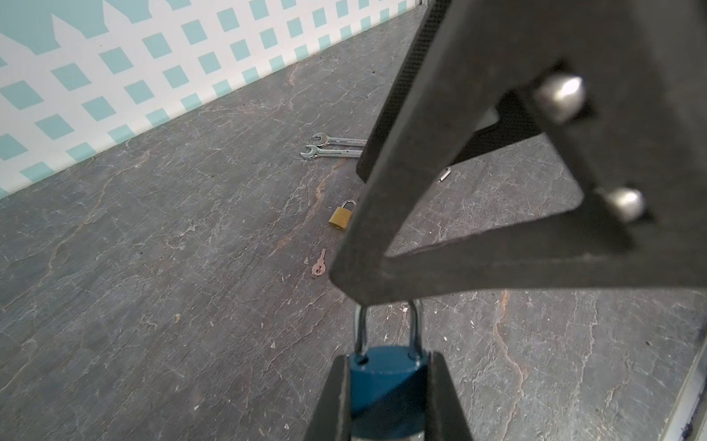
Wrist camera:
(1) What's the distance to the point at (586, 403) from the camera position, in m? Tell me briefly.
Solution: About 0.25 meters from the camera.
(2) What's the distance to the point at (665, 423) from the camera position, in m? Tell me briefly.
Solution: About 0.23 meters from the camera.
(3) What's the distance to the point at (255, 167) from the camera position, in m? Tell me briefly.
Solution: About 0.45 meters from the camera.
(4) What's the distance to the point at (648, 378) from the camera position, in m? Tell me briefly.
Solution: About 0.25 meters from the camera.
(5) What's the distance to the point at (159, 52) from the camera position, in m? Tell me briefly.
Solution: About 0.51 meters from the camera.
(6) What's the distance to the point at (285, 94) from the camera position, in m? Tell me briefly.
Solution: About 0.54 meters from the camera.
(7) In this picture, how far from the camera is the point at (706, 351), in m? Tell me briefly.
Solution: Roughly 0.25 meters.
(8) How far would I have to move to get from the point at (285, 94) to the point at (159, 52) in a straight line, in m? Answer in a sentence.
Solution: They're about 0.20 meters apart.
